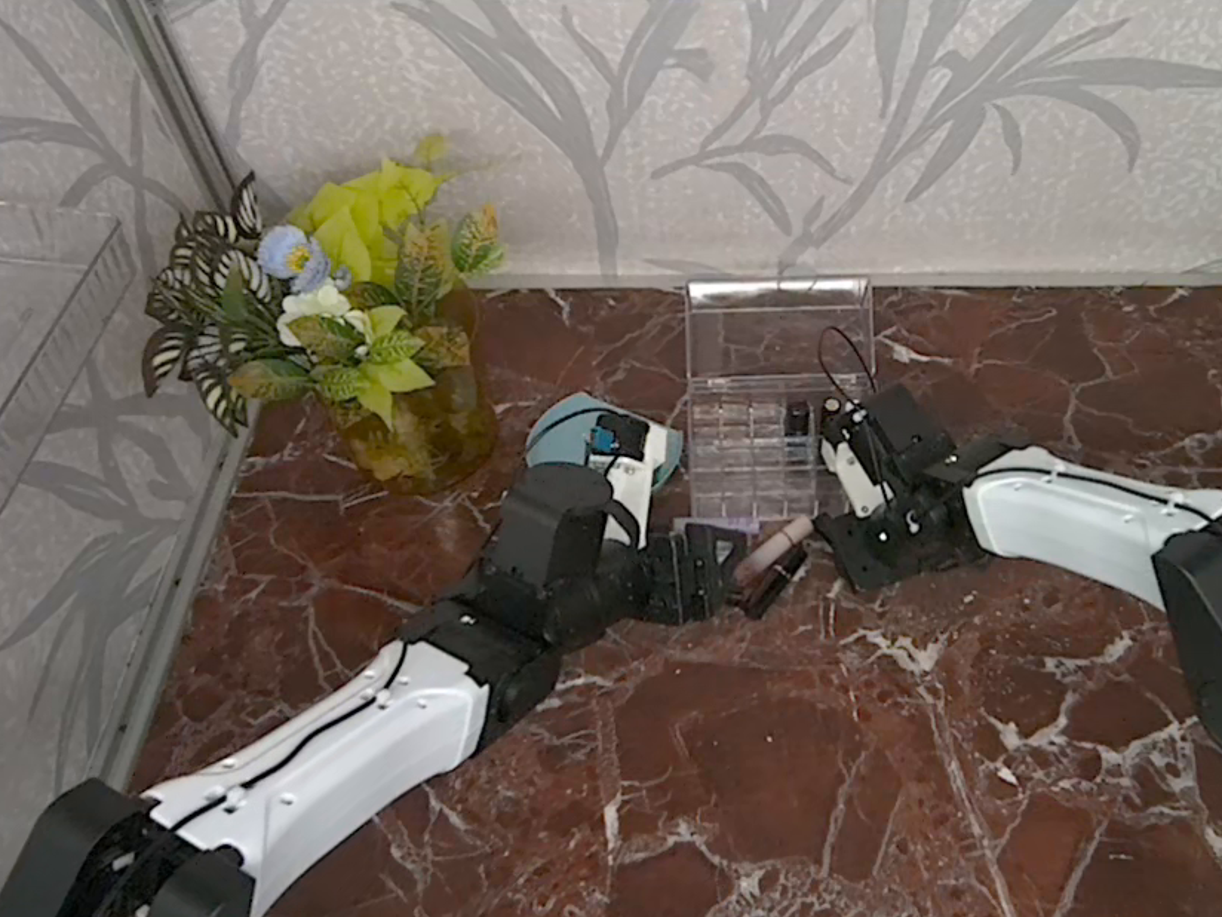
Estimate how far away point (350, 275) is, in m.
0.922
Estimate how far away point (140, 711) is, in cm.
94.2
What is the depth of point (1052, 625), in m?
0.972
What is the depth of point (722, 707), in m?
0.920
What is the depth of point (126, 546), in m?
1.008
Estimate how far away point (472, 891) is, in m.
0.826
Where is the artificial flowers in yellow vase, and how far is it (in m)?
(353, 298), 0.903 m
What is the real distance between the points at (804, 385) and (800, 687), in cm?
28.0
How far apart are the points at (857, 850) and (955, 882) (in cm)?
7.7
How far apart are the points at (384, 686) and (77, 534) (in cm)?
53.0
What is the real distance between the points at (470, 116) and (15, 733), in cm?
66.6
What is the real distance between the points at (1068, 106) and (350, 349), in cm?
73.3
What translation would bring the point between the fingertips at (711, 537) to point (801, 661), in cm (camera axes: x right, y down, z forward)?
7.6, 12.0, 8.8
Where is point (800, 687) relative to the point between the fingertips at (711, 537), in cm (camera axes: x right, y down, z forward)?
7.4, 13.9, 7.5
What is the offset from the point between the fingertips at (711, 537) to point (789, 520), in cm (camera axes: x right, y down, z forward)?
6.9, 0.8, 16.5
